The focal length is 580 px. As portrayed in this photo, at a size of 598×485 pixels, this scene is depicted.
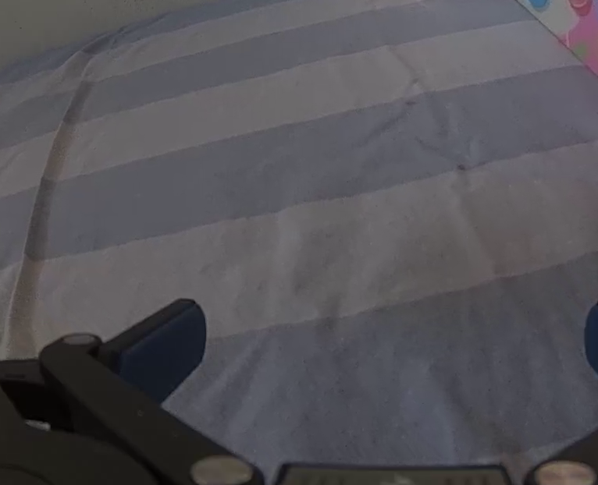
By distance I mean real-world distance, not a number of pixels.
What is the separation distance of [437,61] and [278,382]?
0.643 feet

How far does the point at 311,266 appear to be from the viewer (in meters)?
0.217

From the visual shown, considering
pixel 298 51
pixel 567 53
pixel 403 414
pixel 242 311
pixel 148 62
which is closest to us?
pixel 403 414

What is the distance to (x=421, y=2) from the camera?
1.166 feet

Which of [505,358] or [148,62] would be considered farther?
[148,62]

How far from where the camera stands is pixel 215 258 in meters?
0.233

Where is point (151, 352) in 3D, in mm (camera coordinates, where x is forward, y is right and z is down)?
(117, -31, 23)

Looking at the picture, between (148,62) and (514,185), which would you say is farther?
(148,62)

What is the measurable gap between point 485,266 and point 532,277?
1.7 cm

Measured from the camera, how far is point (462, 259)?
0.199 meters

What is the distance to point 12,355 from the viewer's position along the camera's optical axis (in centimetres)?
22.2

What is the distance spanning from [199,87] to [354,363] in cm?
21.9

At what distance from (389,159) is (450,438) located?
0.130 m

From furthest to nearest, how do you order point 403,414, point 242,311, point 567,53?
point 567,53, point 242,311, point 403,414

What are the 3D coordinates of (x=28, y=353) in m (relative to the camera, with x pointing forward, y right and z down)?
(0.222, -0.114, 0.048)

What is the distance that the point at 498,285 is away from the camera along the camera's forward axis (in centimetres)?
18.7

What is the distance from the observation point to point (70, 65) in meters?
0.433

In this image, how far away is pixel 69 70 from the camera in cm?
42.7

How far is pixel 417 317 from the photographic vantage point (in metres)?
0.188

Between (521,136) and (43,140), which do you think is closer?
(521,136)

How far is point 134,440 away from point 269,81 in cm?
27.7

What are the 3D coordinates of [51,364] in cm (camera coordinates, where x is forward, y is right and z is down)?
(9.0, -4.2, 2.1)

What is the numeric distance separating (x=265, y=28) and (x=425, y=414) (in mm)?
302
